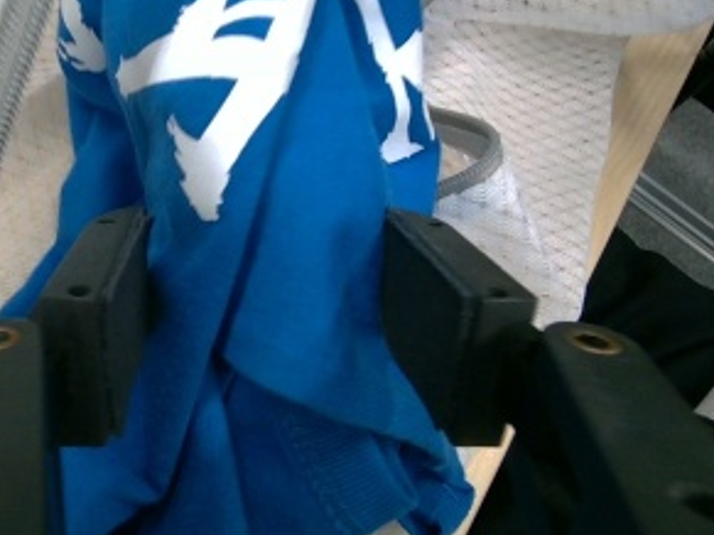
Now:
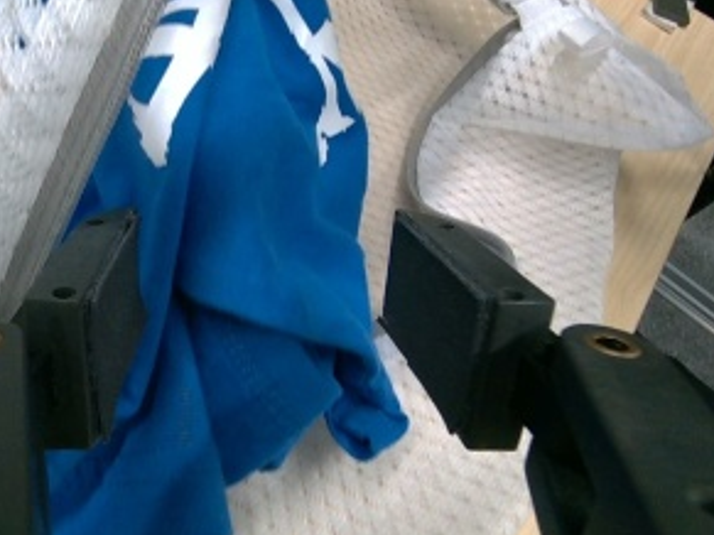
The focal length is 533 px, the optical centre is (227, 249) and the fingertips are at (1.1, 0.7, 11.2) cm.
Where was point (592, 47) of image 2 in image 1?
out of view
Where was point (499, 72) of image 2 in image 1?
out of view
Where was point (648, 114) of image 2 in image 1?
out of view
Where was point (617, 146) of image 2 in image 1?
[619, 32]
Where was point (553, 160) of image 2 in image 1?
[550, 57]
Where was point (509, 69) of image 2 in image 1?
out of view
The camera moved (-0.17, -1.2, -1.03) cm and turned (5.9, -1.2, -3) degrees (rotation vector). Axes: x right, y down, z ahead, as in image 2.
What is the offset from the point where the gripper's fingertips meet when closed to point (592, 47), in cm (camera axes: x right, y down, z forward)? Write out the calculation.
Same point in image 1: out of view, so can't triangulate
Depth by eye ≈ 21.7 cm
Right of the camera ≈ 15.0 cm
Down from the camera ≈ -8.3 cm
From the fingertips = (right, down, depth) - fingertips = (15.0, -8.3, 21.7) - (1.1, 0.7, 11.2) = (13.9, -9.0, 10.5) cm
If I closed now, would that point be between the fingertips? no
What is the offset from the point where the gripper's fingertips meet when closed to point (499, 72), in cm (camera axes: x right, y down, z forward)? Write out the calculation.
Same point in image 1: out of view, so can't triangulate
Depth by eye ≈ 23.2 cm
Right of the camera = (x - centre x) * depth / focal length = (499 - 227) * 23.2 / 533 = 11.8 cm
Down from the camera = (y - centre y) * depth / focal length = (72 - 249) * 23.2 / 533 = -7.7 cm
From the fingertips = (right, down, depth) - fingertips = (11.8, -7.7, 23.2) - (1.1, 0.7, 11.2) = (10.7, -8.4, 12.0) cm
If I closed now, would that point be between the fingertips? no
